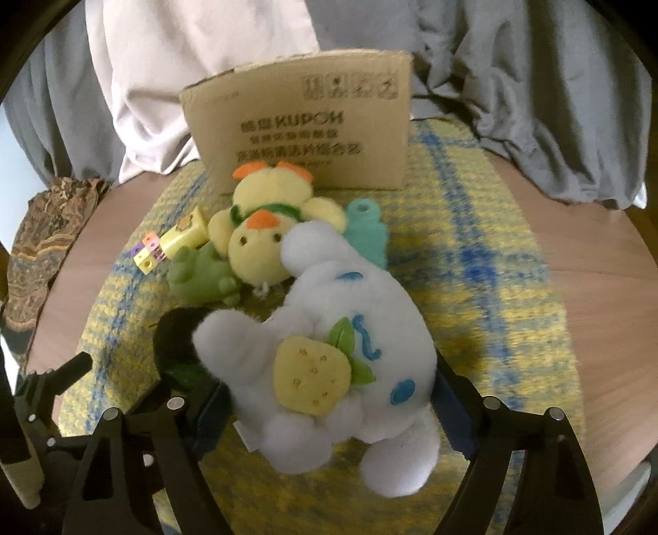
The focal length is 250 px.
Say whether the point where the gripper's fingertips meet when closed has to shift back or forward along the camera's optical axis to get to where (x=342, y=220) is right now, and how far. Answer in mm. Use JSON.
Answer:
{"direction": "forward", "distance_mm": 56}

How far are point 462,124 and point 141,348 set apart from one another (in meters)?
0.599

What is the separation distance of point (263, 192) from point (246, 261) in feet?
0.187

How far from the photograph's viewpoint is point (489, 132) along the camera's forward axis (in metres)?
0.327

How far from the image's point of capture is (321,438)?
76mm

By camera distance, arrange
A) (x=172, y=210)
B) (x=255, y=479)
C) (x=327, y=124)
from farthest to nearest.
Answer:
(x=172, y=210) > (x=327, y=124) > (x=255, y=479)

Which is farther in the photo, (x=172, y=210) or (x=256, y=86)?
(x=172, y=210)

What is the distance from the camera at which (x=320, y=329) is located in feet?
0.302

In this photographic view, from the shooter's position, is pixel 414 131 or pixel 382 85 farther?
pixel 414 131

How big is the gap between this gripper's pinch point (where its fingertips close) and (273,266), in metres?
0.073

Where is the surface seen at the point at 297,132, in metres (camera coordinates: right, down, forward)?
(-0.033, -0.145, 0.213)

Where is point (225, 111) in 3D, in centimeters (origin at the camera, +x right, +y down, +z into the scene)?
(-10.5, -16.9, 19.3)

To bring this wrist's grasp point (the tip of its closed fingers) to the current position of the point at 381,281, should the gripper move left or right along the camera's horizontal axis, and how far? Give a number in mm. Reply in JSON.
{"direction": "right", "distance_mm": 19}

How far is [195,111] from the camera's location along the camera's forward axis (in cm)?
18.9

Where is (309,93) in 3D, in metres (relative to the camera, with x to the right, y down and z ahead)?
(-0.020, -0.166, 0.177)

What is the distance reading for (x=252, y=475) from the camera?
12.0cm

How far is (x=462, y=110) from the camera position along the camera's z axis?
1.227 feet

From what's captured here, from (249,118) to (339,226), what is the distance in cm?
14.8

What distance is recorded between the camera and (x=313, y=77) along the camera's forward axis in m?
0.164

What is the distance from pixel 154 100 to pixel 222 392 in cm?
50.9

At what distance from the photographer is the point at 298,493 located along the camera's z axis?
0.113 metres

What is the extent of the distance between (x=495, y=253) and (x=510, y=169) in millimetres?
227

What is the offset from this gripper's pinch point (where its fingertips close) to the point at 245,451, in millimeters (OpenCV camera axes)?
(-57, 71, 1)

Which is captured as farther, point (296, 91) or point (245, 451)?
point (296, 91)

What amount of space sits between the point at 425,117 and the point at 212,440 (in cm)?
54.8

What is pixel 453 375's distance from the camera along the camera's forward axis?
0.284ft

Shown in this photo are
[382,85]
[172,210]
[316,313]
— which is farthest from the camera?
[172,210]
